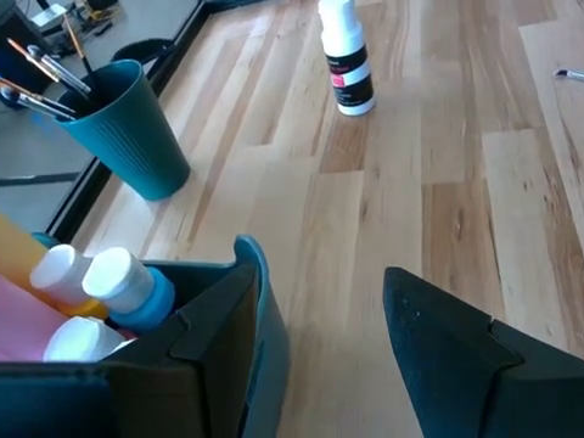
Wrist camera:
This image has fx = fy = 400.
| required vertical end effector shift to the white bottle at (342, 43), wrist frame (centimetres; positive means down) | -8.2 |
| finger-to-small paint bottle at (127, 285) gap (centimetres) | 11.4 |
| fingertips to the teal cup (centimetres; use signs: + is right and down and forward) | [-13.9, -1.6, 21.6] |
| forward reach from the fingertips to the white bottle at (342, 43) (centimetres) | 24.2 |
| the white bottle at (342, 43) lateral side vs the fingertips | right |
